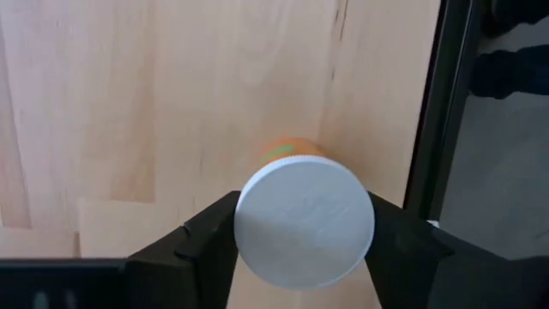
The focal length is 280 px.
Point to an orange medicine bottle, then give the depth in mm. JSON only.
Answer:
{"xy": [304, 220], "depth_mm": 85}

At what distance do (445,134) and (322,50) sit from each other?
0.084 metres

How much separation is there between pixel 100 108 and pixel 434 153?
0.186 meters

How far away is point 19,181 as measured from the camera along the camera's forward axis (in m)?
0.154

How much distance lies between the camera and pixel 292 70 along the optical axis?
0.146 meters

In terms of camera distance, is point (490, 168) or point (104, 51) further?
point (490, 168)

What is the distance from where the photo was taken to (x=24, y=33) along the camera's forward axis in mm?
140

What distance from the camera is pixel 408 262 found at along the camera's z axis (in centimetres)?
7.0

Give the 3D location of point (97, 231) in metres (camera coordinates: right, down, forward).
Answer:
(-0.104, 0.044, 0.160)

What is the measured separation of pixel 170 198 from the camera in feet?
0.518

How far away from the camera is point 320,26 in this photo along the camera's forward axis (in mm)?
142

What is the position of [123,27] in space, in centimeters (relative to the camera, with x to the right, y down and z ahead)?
(-7.8, -6.6, 14.0)

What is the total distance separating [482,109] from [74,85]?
86.3cm

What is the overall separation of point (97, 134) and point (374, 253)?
5.88 inches

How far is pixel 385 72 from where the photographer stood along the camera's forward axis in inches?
5.81

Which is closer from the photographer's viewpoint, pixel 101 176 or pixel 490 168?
pixel 101 176

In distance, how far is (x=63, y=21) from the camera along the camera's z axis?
139mm

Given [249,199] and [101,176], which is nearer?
[249,199]
